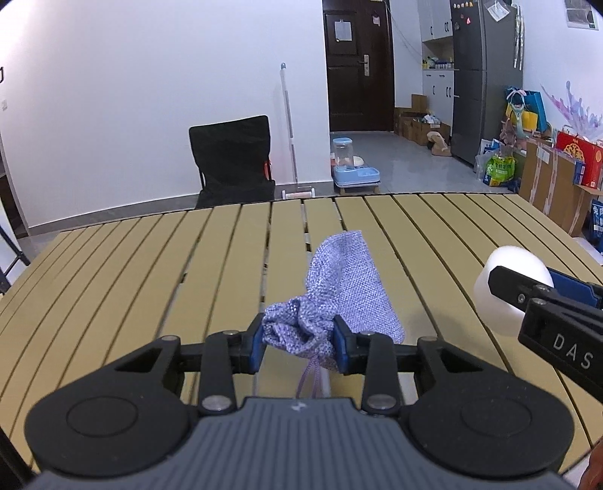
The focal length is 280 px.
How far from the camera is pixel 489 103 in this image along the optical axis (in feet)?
5.838

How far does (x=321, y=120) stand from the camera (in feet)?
4.977

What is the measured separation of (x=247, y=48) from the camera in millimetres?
1262

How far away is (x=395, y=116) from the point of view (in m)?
3.459

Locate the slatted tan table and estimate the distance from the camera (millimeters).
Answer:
[113,271], 381 millimeters

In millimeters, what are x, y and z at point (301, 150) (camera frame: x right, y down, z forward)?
(5, -610, 1617)

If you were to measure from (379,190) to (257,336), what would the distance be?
180.0 cm

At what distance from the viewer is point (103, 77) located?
122.5cm

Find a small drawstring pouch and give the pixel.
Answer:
(340,286)

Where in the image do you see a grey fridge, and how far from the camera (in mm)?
[486,75], 1651 mm

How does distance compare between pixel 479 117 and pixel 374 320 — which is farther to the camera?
pixel 479 117

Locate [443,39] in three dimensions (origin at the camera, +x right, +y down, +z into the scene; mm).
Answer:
(1741, -2605, 2367)

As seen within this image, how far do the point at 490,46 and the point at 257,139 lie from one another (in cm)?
223.4

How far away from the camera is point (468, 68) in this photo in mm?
1835

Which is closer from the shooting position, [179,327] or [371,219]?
[179,327]

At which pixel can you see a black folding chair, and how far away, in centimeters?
[233, 158], 115.7 centimeters

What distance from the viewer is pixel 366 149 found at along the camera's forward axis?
9.254 ft

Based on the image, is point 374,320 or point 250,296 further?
point 250,296

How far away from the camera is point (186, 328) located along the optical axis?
0.281m

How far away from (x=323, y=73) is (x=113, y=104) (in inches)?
52.83

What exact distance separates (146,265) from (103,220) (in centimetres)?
193.1
